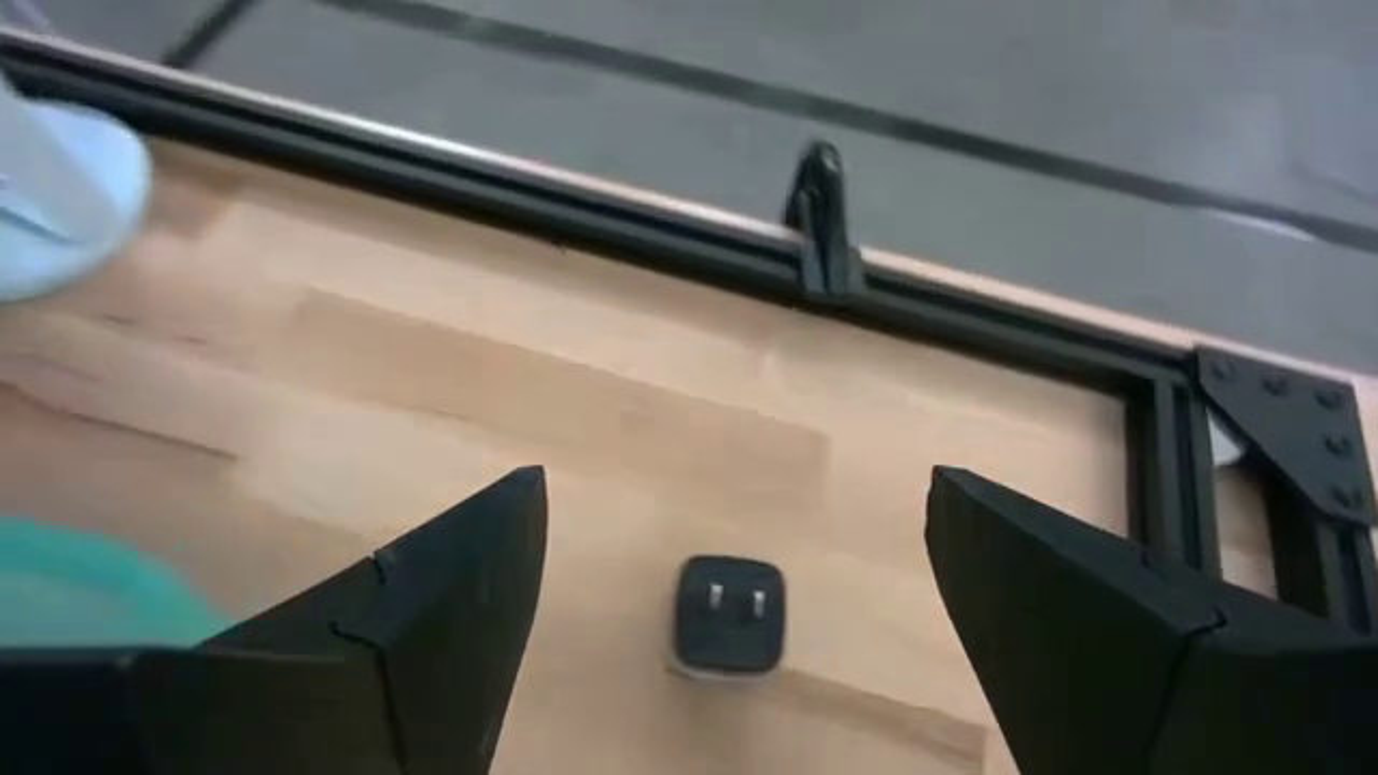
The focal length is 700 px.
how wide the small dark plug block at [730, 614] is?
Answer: approximately 3.1 centimeters
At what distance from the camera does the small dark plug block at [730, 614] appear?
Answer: approximately 19.6 centimeters
